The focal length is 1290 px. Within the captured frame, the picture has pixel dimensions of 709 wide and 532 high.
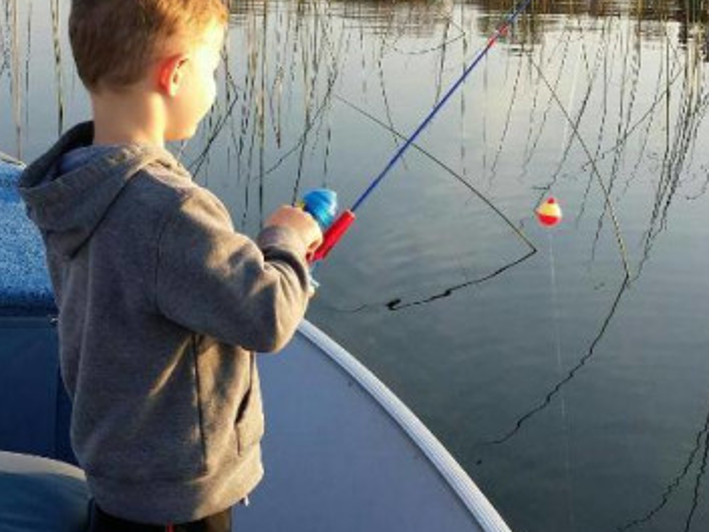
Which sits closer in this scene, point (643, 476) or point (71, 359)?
point (71, 359)

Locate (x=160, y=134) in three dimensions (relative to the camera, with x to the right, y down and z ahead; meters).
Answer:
(-0.21, -0.14, 1.37)

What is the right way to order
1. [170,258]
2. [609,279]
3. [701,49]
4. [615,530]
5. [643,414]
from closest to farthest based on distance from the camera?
[170,258] < [615,530] < [643,414] < [609,279] < [701,49]

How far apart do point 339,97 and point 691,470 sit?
3182 mm

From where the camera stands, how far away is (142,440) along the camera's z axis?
135 cm

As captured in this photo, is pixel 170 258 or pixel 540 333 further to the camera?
pixel 540 333

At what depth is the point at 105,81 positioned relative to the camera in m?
1.33

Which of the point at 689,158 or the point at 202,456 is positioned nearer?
the point at 202,456

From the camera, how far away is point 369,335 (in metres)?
3.78

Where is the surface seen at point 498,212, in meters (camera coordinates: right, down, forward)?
(0.52, -0.19, 4.71)

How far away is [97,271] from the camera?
130cm

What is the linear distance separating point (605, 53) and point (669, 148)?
1139mm

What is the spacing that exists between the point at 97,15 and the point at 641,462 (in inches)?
86.8

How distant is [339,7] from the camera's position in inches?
310

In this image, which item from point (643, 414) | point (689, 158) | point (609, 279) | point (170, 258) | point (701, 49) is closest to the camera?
point (170, 258)

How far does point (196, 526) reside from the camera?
1.39 metres

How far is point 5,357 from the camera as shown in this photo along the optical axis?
6.95 ft

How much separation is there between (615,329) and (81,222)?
2750mm

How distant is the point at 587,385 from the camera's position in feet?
11.5

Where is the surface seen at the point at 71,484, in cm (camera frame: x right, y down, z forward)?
(-37, 28, 167)

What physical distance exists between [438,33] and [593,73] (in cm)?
134

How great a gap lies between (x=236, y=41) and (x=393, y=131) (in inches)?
61.0

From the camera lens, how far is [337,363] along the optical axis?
1.98m
